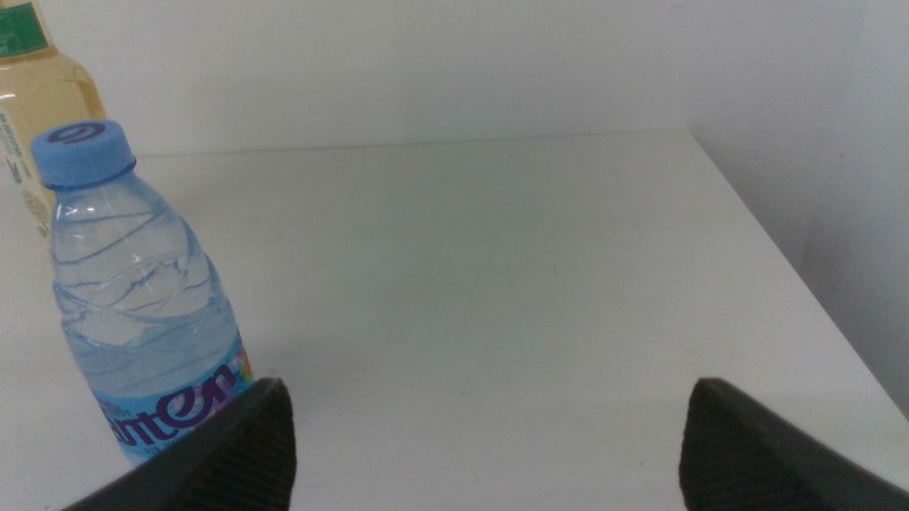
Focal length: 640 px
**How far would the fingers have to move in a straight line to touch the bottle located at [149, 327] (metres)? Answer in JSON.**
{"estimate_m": 0.182}

